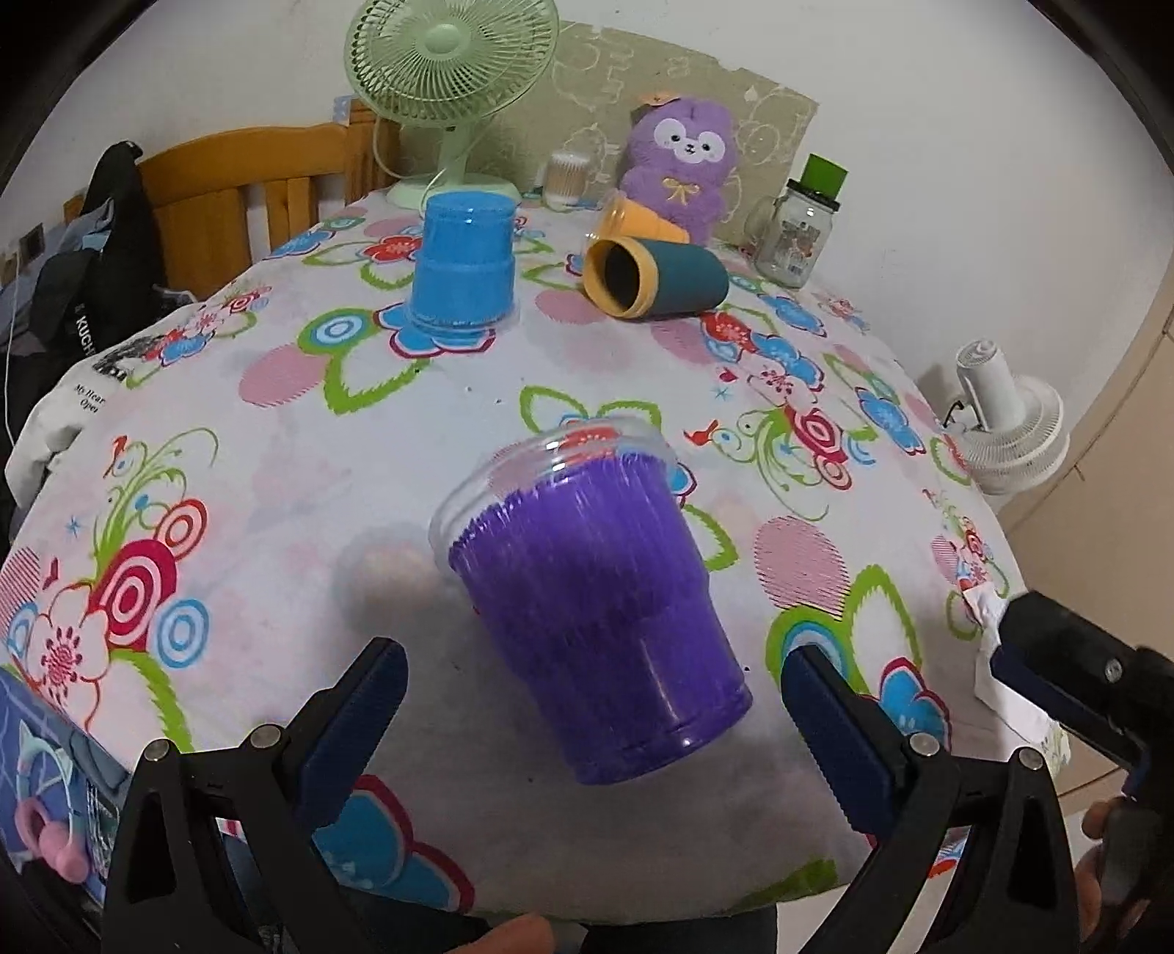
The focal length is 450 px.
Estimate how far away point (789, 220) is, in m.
0.426
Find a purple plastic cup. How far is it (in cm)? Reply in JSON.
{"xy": [602, 610], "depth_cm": 9.8}
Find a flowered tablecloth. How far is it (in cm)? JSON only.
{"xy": [294, 456], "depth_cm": 17.0}
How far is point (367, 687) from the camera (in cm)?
8.7
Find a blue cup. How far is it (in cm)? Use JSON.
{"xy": [463, 265], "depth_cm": 21.6}
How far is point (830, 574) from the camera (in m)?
0.199
